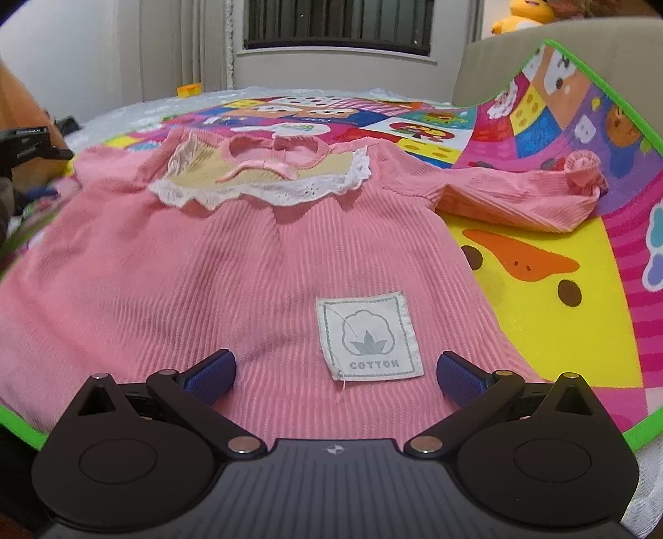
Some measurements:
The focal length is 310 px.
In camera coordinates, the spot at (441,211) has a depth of 26.8 centimeters.
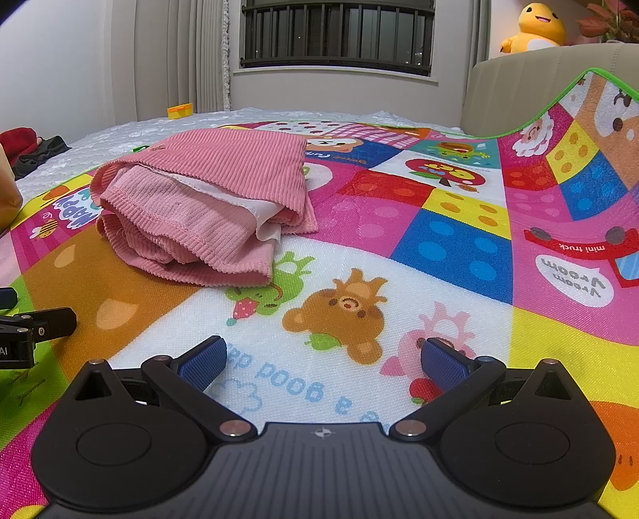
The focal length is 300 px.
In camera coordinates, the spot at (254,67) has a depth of 181.8 centimeters.
